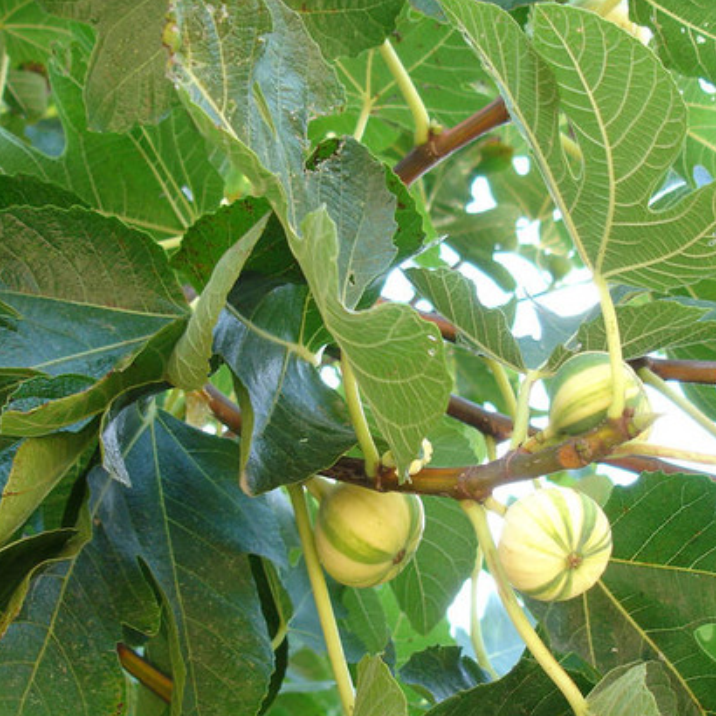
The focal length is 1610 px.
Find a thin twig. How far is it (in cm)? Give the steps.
Location: (449, 142)
Edge pixels: (397, 175), (505, 105)
Size in pixels = √((505 − 397)² + (175 − 105)²) = 129 px
Physical size ≈ 5.3 cm
Distance = focal length × physical size ÷ size in pixels = 1610 × 5.3 ÷ 129 = 66.1 cm
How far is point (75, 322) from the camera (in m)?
0.525
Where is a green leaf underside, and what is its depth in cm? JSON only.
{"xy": [709, 701], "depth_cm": 58.3}
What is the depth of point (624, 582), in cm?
59.3
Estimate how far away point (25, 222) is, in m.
0.510
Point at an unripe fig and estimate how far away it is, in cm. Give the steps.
Location: (554, 543)
Edge pixels: (517, 589), (591, 500)
Size in pixels = √((591 − 517)² + (589 − 500)²) = 116 px
Physical size ≈ 3.7 cm
Distance = focal length × physical size ÷ size in pixels = 1610 × 3.7 ÷ 116 = 51.4 cm
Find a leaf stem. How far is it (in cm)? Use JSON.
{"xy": [322, 601], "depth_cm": 54.5}
